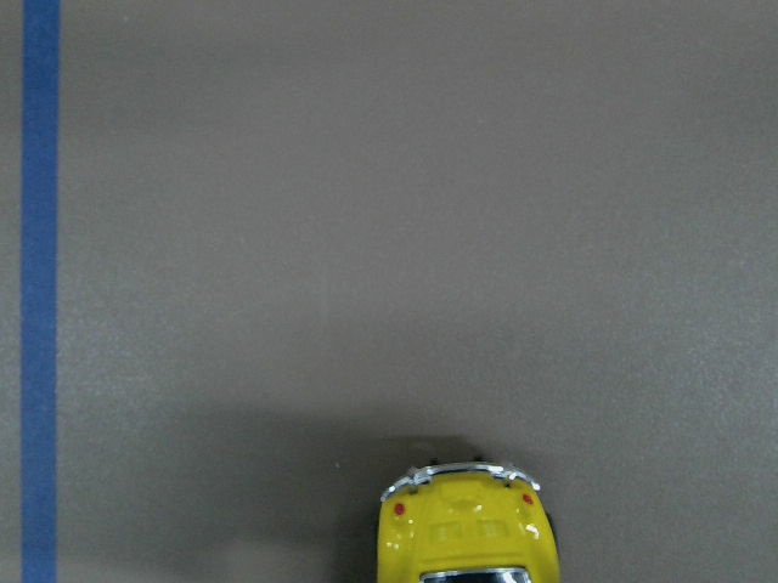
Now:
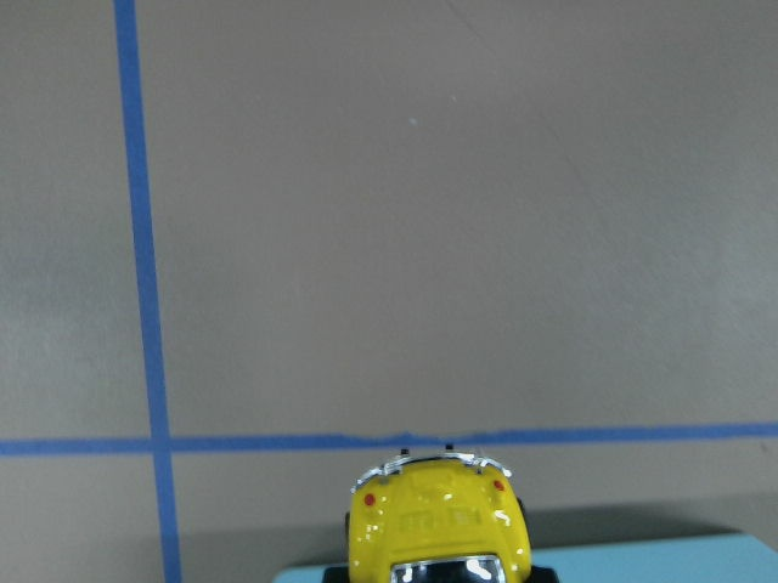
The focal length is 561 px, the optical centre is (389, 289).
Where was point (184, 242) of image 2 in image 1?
[119, 205]
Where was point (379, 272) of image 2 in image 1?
[485, 285]
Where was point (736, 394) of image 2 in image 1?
out of view
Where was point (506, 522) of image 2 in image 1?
moved
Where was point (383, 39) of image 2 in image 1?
out of view
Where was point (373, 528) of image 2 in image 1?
moved
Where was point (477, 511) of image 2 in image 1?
moved
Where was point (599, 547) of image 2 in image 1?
out of view
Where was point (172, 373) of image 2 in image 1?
[74, 456]
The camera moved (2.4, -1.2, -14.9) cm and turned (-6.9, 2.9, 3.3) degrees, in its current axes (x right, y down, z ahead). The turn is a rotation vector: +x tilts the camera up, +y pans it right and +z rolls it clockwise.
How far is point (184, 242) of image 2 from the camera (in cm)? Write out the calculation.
Same point in image 1: (119, 205)
Lens distortion: small
Without the rotation = (119, 205) rotated by (6.9, -2.9, -3.3) degrees = (69, 149)
Shift in x = 69 - 184 = -115 px
Pixels from centre = 69 - 389 = -320 px
Depth = (focal length * move right - pixels from centre * move ahead) / shift = (561 * 2.4 - (-320) * (-14.9)) / (-115) = (1346.4 - 4768) / (-115) = -3421.6 / (-115) = 29.8 cm
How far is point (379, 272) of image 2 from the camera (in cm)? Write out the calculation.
Same point in image 1: (485, 285)
Lens distortion: small
Without the rotation = (485, 285) rotated by (6.9, -2.9, -3.3) degrees = (454, 213)
Shift in x = 454 - 379 = 75 px
Pixels from centre = 454 - 389 = 65 px
Depth = (focal length * move right - pixels from centre * move ahead) / shift = (561 * 2.4 - 65 * (-14.9)) / 75 = (1346.4 - (-968.5)) / 75 = 2314.9 / 75 = 30.9 cm
